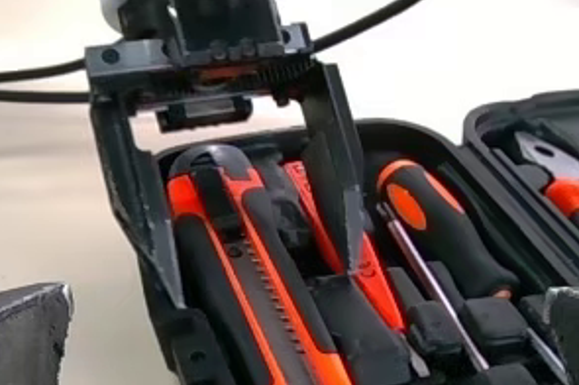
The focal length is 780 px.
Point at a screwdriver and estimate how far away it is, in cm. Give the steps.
Location: (250, 285)
Edge pixels: (222, 334), (308, 296)
Apparent size = √((308 - 222)² + (334 - 296)²) = 94 px
Real size ≈ 3.0 cm
Distance from the camera = focal length · real size / apparent size = 780 · 3.0 / 94 = 24.9 cm
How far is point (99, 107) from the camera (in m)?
0.248
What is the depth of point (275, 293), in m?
0.250
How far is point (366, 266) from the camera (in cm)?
27.7
